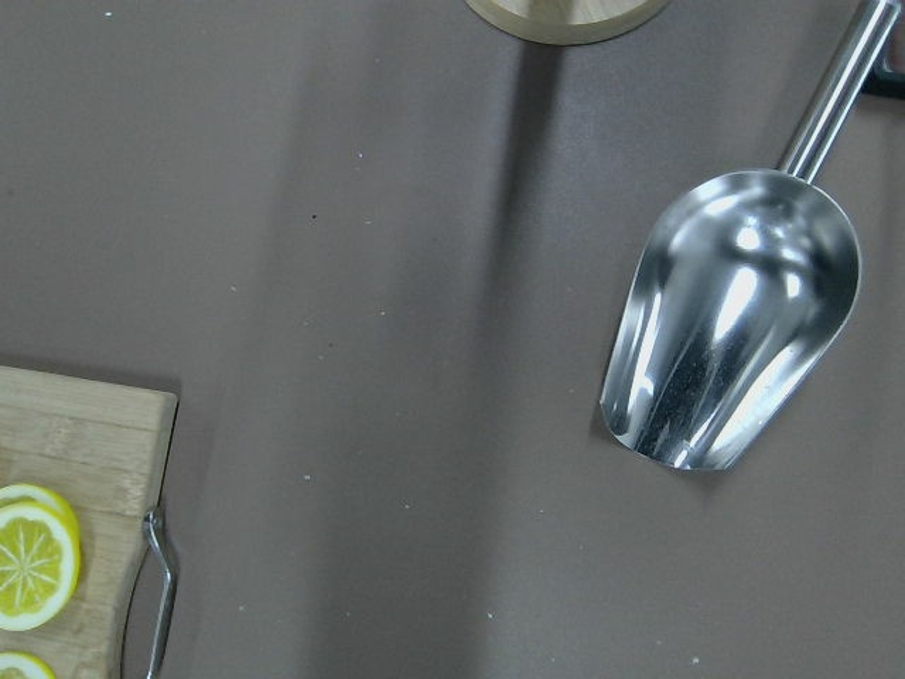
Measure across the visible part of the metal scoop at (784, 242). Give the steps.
True span ~ 8.6 cm
Edges: (706, 182), (856, 298)
Apparent span = sqrt((856 - 706)**2 + (298 - 182)**2) = 190 px
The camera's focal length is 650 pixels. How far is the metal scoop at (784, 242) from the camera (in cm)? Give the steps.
Depth = focal length * true span / apparent span = 650 * 8.6 / 190 = 29.4 cm
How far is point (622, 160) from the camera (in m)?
0.36
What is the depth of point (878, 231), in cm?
34.1
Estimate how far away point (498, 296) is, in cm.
35.3
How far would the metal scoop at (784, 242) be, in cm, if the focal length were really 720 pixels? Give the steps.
Depth = focal length * true span / apparent span = 720 * 8.6 / 190 = 32.6 cm
